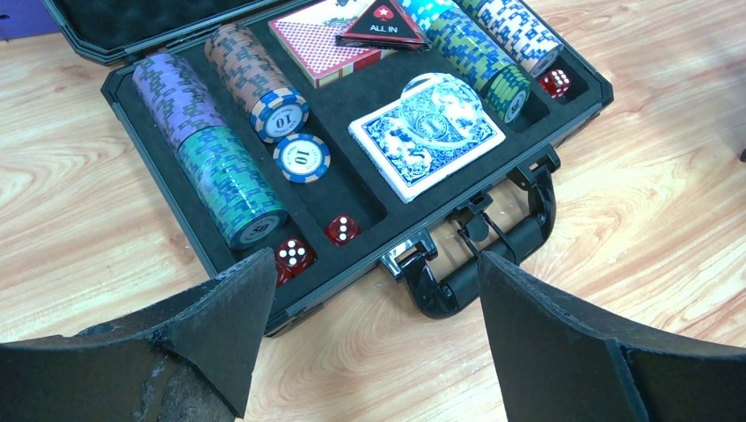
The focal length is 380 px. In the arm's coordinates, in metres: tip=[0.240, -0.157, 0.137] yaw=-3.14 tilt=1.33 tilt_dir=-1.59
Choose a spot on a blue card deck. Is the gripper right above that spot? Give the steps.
Blue card deck: pixel (431, 132)
Where the gripper would land: (358, 316)
Gap right in the picture ≈ 0.041 m
Gap up in the picture ≈ 0.109 m
Picture right, in the arm's axes = (cos(yaw), sin(yaw)) = (cos(-3.14), sin(-3.14)) = (-1.000, -0.002)
Picture up, in the arm's axes = (-sin(yaw), cos(yaw)) = (0.002, -1.000)
Move = gap right · picture right + gap up · picture up = 0.041 · (-1.000, -0.002) + 0.109 · (0.002, -1.000) = (-0.041, -0.109) m
New position = tip + move = (0.240, -0.157) + (-0.041, -0.109) = (0.199, -0.266) m
Length of the move = √((-0.041)² + (-0.109)²) = 0.116 m
Lined up (within 0.02 m)? 0.116 ≥ 0.02, so no
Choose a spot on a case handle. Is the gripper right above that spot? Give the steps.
Case handle: pixel (442, 298)
Where the gripper would land: (358, 316)
Gap right in the picture ≈ 0.054 m
Gap up in the picture ≈ 0.009 m
Picture right, in the arm's axes = (cos(yaw), sin(yaw)) = (cos(-3.14), sin(-3.14)) = (-1.000, -0.002)
Picture up, in the arm's axes = (-sin(yaw), cos(yaw)) = (0.002, -1.000)
Move = gap right · picture right + gap up · picture up = 0.054 · (-1.000, -0.002) + 0.009 · (0.002, -1.000) = (-0.054, -0.009) m
New position = tip + move = (0.240, -0.157) + (-0.054, -0.009) = (0.186, -0.166) m
Length of the move = √((-0.054)² + (-0.009)²) = 0.055 m
Lined up (within 0.02 m)? 0.055 ≥ 0.02, so no
